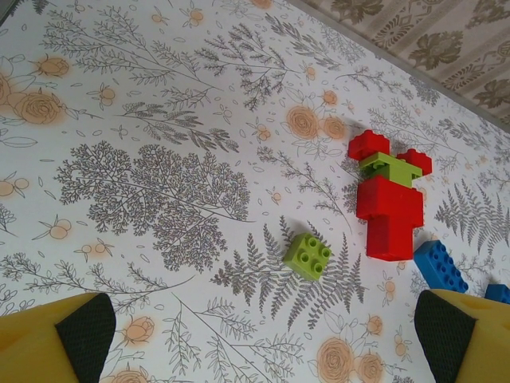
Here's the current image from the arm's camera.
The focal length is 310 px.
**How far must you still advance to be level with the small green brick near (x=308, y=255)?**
Around 152 millimeters.

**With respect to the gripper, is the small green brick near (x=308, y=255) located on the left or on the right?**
Right.

